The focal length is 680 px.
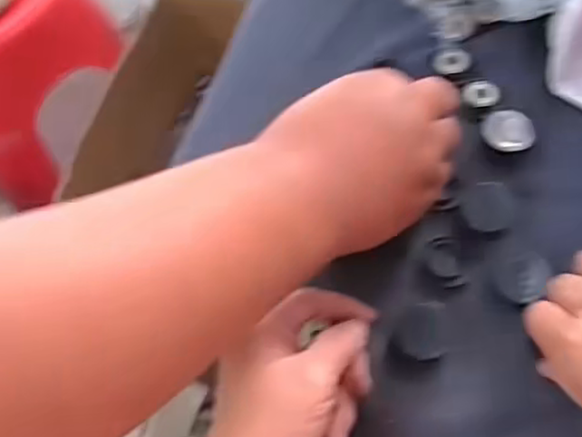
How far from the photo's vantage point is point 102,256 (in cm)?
27.6

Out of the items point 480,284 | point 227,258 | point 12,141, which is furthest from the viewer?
point 12,141

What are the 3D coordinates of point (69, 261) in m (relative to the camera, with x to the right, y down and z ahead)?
(-0.081, 0.016, 0.269)

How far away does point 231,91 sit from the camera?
49.8 centimetres

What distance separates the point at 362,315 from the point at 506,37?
24.9 centimetres

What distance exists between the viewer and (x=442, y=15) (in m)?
0.492

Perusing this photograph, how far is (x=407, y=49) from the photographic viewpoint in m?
0.499

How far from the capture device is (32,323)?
10.02 inches

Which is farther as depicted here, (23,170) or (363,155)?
(23,170)

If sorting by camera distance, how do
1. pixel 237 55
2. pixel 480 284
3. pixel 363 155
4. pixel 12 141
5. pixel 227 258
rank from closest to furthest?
pixel 227 258, pixel 363 155, pixel 480 284, pixel 237 55, pixel 12 141

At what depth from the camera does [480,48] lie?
0.503 m

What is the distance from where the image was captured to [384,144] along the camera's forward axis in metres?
0.354

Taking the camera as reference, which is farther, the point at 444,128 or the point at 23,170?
the point at 23,170

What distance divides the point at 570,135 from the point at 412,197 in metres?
0.168

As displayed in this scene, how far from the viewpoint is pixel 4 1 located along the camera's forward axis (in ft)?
2.879

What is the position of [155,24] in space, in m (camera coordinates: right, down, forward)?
(-0.165, -0.241, 0.870)

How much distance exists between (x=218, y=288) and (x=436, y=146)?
5.88 inches

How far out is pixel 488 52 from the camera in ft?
1.642

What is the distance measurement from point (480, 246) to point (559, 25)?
0.166 metres

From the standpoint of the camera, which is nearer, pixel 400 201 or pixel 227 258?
pixel 227 258

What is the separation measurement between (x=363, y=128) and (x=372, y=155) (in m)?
0.018

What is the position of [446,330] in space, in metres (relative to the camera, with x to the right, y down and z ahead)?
(0.092, 0.066, 0.397)

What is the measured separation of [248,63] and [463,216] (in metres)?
0.194
